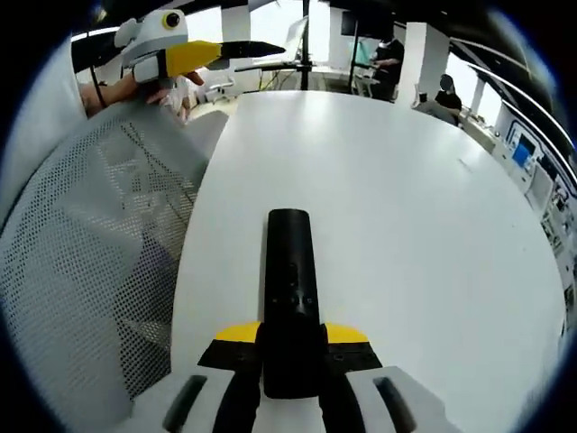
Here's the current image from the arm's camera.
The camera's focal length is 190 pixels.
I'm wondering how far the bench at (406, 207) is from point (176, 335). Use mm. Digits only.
271
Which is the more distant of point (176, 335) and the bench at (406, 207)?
bench at (406, 207)
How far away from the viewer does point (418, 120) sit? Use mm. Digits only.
481
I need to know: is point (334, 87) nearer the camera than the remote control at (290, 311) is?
nope
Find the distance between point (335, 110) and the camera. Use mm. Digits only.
415
